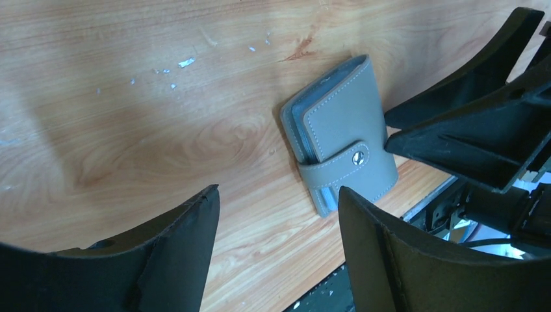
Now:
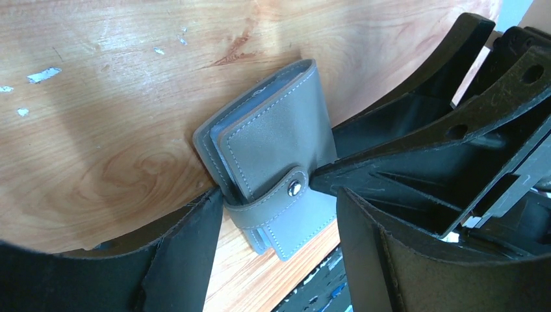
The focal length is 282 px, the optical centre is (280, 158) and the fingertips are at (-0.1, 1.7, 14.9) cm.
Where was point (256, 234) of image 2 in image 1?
[320, 195]
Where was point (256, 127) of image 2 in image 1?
[328, 108]
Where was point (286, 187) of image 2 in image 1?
[351, 156]
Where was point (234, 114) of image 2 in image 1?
[308, 96]
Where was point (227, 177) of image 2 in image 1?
[301, 144]
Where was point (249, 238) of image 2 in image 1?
[314, 199]
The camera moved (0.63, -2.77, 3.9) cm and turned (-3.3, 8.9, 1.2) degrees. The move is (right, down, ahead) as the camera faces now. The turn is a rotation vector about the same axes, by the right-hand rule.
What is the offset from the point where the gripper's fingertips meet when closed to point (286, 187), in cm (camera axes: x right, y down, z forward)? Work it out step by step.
Match in image 1: (351, 156)
Lens distortion: small
Corrected for the turn = (351, 156) rotated by (3.3, -8.9, -1.2) degrees = (306, 139)
Disparity in y = 139 − 187 = -48 px
Pixels from centre = 139 − 158 = -19 px
Depth = (focal length × move down − pixels from centre × move ahead) ÷ disparity = (282 × (-2.77) − (-19) × 3.9) ÷ (-48) = (-781.14 − (-74.1)) ÷ (-48) = -707.04 ÷ (-48) = 14.7 cm
Right of the camera = (x − centre x) × depth ÷ focal length = (286 − 280) × 14.7 ÷ 282 = 0.3 cm
Down from the camera = (y − centre y) × depth ÷ focal length = (187 − 158) × 14.7 ÷ 282 = 1.5 cm
From the fingertips = (right, down, depth) − fingertips = (0.3, 1.5, 14.7) − (-0.1, 1.7, 14.9) = (0.4, -0.2, -0.2) cm
Would the fingertips close on that exact spot? yes
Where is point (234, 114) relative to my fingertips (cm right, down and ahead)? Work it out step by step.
Match in image 1: (308, 96)
Lens distortion: small
Corrected for the turn = (308, 96) rotated by (3.3, -8.9, -1.2) degrees = (263, 79)
Disparity in y = 79 − 114 = -35 px
Pixels from centre = 79 − 158 = -79 px
Depth = (focal length × move down − pixels from centre × move ahead) ÷ disparity = (282 × (-2.77) − (-79) × 3.9) ÷ (-35) = (-781.14 − (-308.1)) ÷ (-35) = -473.04 ÷ (-35) = 13.5 cm
Right of the camera = (x − centre x) × depth ÷ focal length = (234 − 280) × 13.5 ÷ 282 = -2.2 cm
Down from the camera = (y − centre y) × depth ÷ focal length = (114 − 158) × 13.5 ÷ 282 = -2.1 cm
From the fingertips = (right, down, depth) − fingertips = (-2.2, -2.1, 13.5) − (-0.1, 1.7, 14.9) = (-2.1, -3.8, -1.4) cm
Would the fingertips close on that exact spot? no
